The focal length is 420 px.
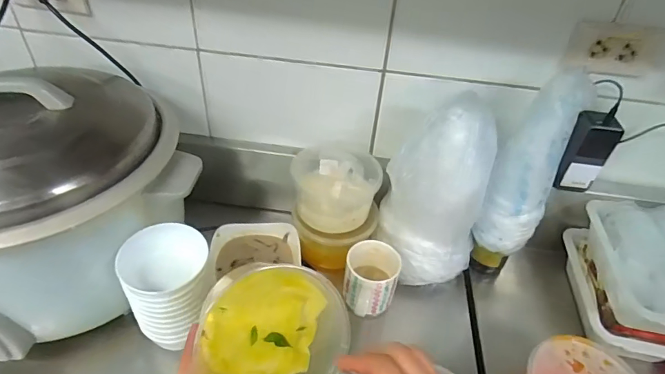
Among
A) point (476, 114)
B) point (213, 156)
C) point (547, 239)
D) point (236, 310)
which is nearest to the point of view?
point (236, 310)

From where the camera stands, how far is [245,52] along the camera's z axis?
2.405 ft

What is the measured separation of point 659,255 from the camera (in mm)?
630

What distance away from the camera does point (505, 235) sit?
668 millimetres

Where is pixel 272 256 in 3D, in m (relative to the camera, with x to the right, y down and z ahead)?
(-0.103, 0.119, 0.725)

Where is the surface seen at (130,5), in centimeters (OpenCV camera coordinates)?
(-31.3, -28.1, 65.3)

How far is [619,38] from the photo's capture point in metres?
0.582

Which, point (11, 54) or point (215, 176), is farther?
point (215, 176)

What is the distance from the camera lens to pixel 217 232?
72.1 cm

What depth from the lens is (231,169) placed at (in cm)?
100.3

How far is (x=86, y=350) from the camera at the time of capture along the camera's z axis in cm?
63.8

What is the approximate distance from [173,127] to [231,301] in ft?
0.929

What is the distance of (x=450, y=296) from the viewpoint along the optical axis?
76.1 centimetres

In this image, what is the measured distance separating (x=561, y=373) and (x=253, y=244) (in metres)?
0.486

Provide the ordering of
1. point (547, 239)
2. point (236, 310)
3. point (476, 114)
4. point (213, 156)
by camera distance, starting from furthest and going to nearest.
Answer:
point (213, 156) → point (547, 239) → point (476, 114) → point (236, 310)

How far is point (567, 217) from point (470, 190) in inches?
13.68

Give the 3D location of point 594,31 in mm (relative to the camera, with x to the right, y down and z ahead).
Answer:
(361, -214, 581)

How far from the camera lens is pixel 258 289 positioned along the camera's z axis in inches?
18.23

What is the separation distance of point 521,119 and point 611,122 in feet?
0.537

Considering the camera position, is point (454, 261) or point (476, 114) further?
point (454, 261)

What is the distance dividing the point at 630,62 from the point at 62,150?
75.1cm

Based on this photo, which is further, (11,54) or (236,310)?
(11,54)

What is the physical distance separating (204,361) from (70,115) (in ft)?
1.139
